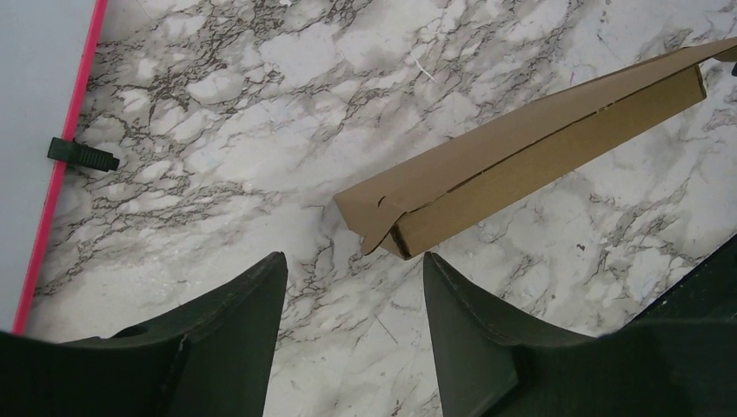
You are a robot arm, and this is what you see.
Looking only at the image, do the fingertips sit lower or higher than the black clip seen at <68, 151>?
In the image, the fingertips appear lower than the black clip seen at <68, 151>.
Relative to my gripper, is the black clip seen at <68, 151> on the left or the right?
Left!
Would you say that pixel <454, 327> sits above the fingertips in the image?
No.
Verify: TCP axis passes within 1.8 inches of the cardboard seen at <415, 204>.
Yes
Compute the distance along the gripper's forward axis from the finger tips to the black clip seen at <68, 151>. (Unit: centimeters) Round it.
About 9 centimeters along the axis.
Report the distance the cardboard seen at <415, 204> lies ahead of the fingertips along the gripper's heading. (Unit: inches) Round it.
Close to 1 inch.
